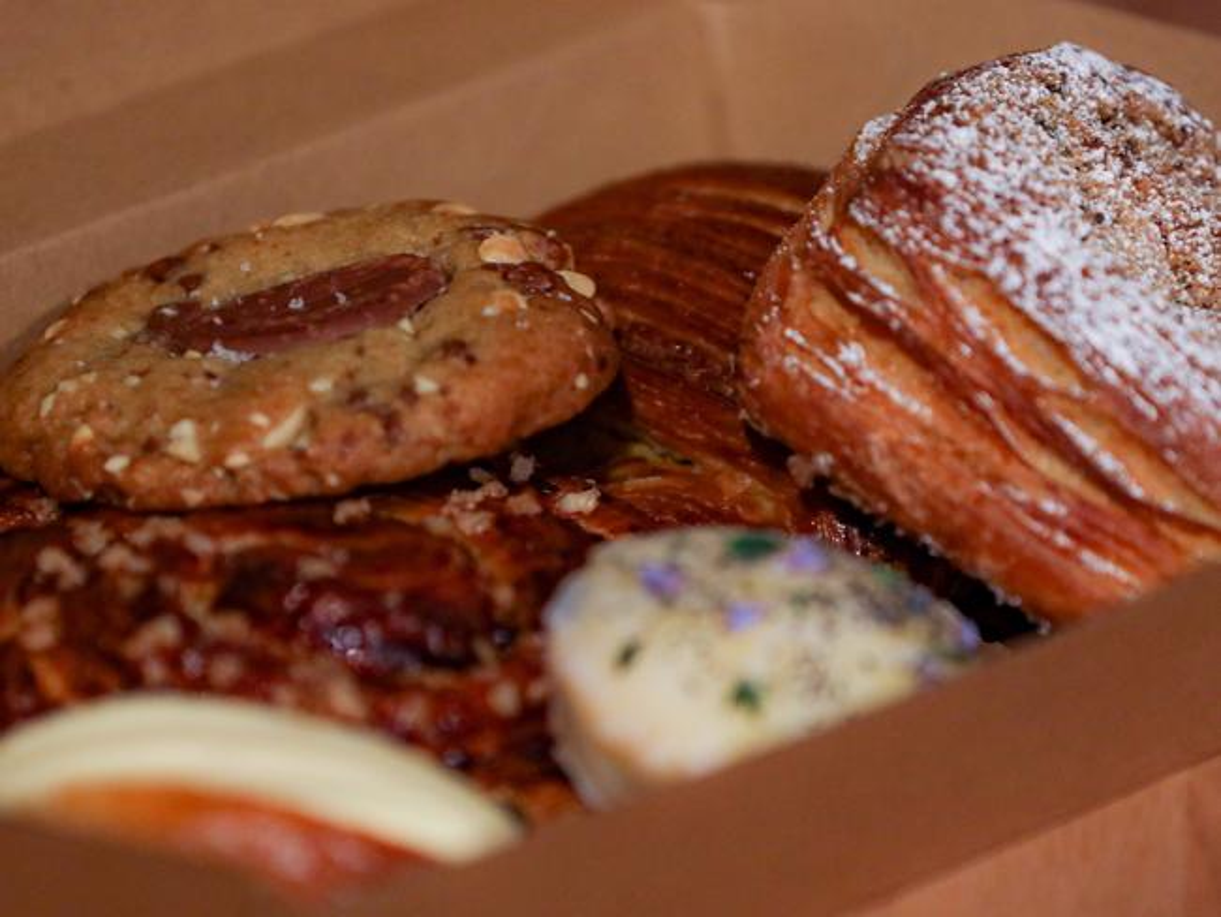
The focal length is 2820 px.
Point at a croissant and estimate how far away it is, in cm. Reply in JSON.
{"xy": [1011, 327], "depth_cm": 40.1}
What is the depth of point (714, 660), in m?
0.351
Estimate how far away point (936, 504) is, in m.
0.406
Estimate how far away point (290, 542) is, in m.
0.391
